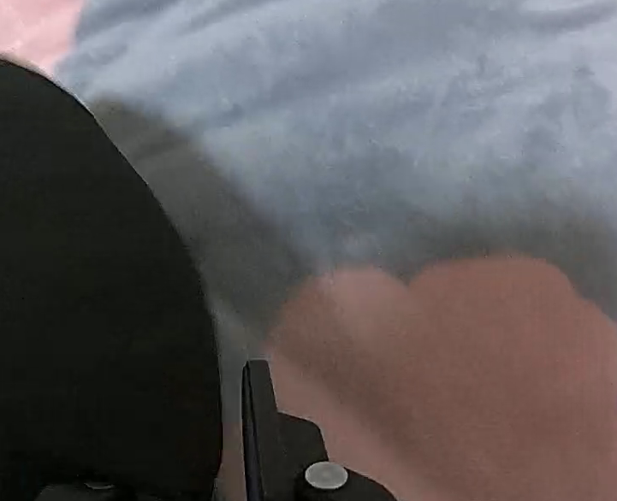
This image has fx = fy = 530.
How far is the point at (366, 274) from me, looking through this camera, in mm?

It's about 206mm away.

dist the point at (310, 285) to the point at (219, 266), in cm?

approx 4.3cm

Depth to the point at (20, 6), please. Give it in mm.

366mm, roughly.

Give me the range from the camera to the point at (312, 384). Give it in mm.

About 193mm from the camera.

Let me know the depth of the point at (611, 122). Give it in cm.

19.9cm, roughly.

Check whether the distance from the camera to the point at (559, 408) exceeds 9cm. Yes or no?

Yes

